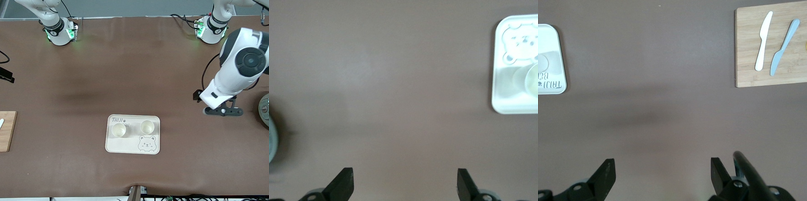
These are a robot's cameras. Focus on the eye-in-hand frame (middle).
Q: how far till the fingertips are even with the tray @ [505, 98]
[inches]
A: roughly 10.8 inches
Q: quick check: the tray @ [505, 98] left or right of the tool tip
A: right
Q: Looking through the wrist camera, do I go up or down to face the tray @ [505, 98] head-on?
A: up
